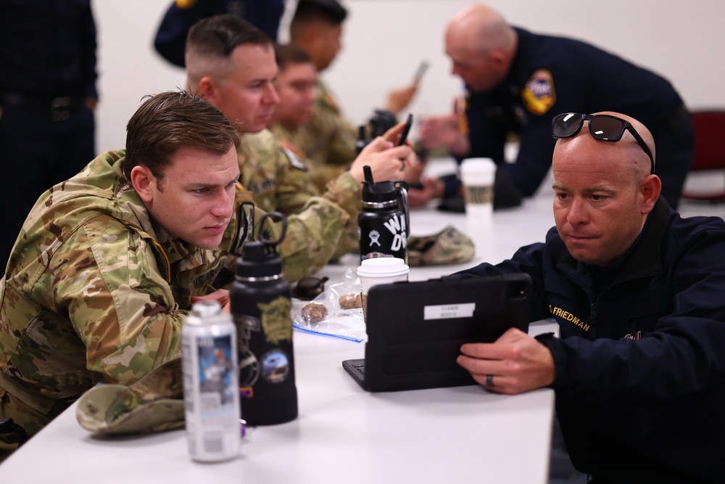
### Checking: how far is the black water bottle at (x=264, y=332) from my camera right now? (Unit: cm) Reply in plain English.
The estimated depth of the black water bottle at (x=264, y=332) from the camera is 155.4 centimeters.

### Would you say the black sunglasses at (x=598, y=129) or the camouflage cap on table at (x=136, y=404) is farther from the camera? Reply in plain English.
Seen from the camera, of the black sunglasses at (x=598, y=129) and the camouflage cap on table at (x=136, y=404) the further one is the black sunglasses.

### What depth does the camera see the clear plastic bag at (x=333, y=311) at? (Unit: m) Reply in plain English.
The depth of the clear plastic bag at (x=333, y=311) is 2.112 meters.

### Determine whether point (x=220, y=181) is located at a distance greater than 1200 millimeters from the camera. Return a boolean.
True

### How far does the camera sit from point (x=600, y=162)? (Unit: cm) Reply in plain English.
The range from the camera to point (x=600, y=162) is 192.9 centimeters.

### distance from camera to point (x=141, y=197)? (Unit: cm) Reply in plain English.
The z-distance from the camera to point (x=141, y=197) is 195.6 centimeters.

